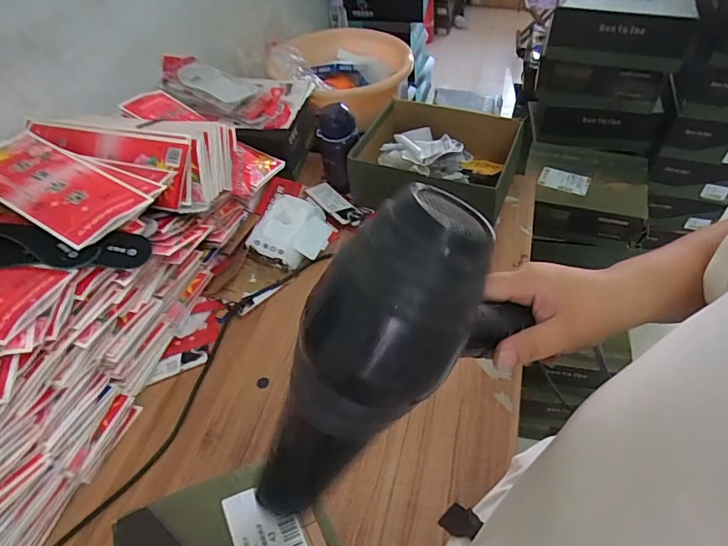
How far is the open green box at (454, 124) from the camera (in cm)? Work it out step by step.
Endpoints: (351, 149), (514, 173)
Actual size ≈ 36.2 cm
Size in pixels = √((514 − 351)² + (173 − 149)²) = 165 px
Focal length ≈ 450 px
Distance from the camera = focal length × actual size ÷ size in pixels = 450 × 36.2 ÷ 165 = 98.7 cm
